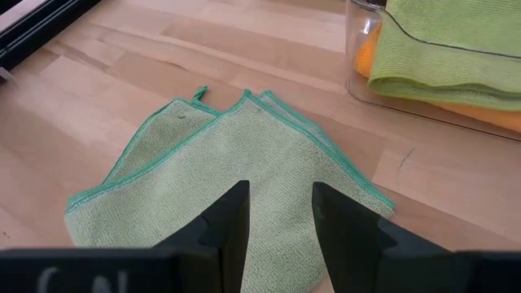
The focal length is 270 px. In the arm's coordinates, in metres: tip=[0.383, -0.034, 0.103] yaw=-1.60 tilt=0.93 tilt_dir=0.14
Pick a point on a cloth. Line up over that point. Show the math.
Cloth: pixel (505, 119)
Where the gripper would land: (306, 246)
Offset right in the image ~ 0.172 m
Offset up in the image ~ 0.091 m
Image right, in the arm's axes = (cos(yaw), sin(yaw)) = (cos(-1.60), sin(-1.60)) = (-0.029, -1.000)
Image up, in the arm's axes = (-sin(yaw), cos(yaw)) = (1.000, -0.029)
Move = offset right * image right + offset up * image up = 0.172 * (-0.029, -1.000) + 0.091 * (1.000, -0.029) = (0.086, -0.175) m
Goal = tip + move = (0.383, -0.034) + (0.086, -0.175) = (0.469, -0.209) m
Distance to move = sqrt(0.086**2 + (-0.175)**2) = 0.195 m
Lined up before the move (within 0.02 m)? 0.195 >= 0.02, so no
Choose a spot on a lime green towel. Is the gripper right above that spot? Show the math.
Lime green towel: pixel (422, 72)
Where the gripper would land: (306, 246)
Offset right in the image ~ 0.114 m
Offset up in the image ~ 0.131 m
Image right, in the arm's axes = (cos(yaw), sin(yaw)) = (cos(-1.60), sin(-1.60)) = (-0.029, -1.000)
Image up, in the arm's axes = (-sin(yaw), cos(yaw)) = (1.000, -0.029)
Move = offset right * image right + offset up * image up = 0.114 * (-0.029, -1.000) + 0.131 * (1.000, -0.029) = (0.128, -0.118) m
Goal = tip + move = (0.383, -0.034) + (0.128, -0.118) = (0.511, -0.152) m
Distance to move = sqrt(0.128**2 + (-0.118)**2) = 0.174 m
Lined up (within 0.02 m)? 0.174 >= 0.02, so no
